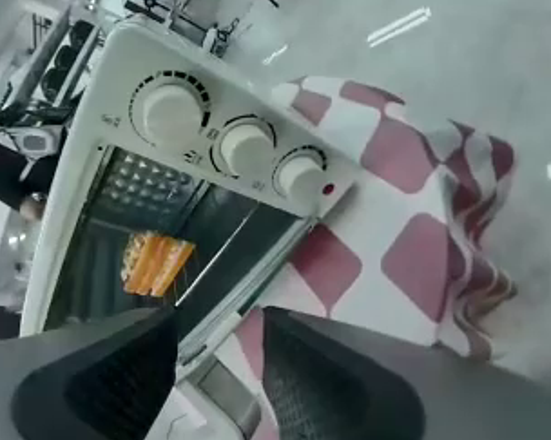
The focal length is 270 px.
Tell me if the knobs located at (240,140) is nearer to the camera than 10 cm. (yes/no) No
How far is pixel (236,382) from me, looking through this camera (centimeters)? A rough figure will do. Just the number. 36
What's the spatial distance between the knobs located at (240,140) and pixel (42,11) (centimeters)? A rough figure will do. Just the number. 399
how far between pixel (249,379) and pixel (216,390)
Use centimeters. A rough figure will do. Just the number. 8
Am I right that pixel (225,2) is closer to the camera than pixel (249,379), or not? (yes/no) No
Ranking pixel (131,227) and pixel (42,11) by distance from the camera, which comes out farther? pixel (42,11)
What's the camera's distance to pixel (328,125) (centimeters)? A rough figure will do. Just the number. 35
